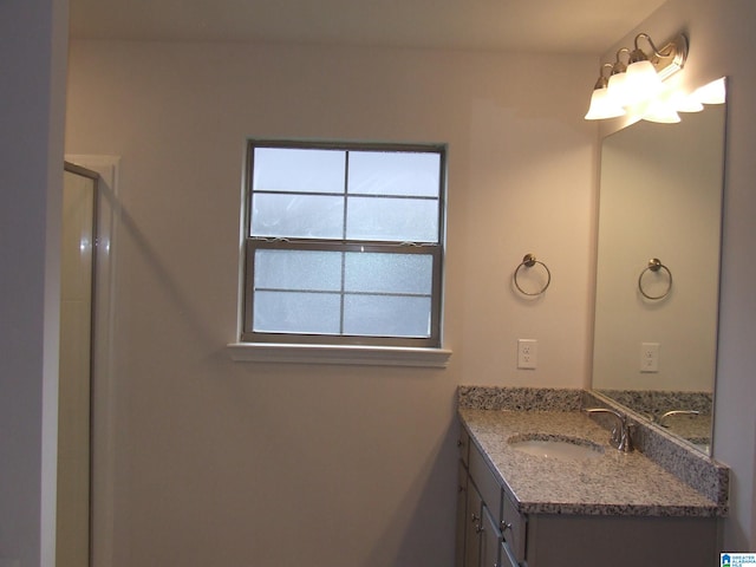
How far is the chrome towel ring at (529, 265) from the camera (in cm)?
243.3
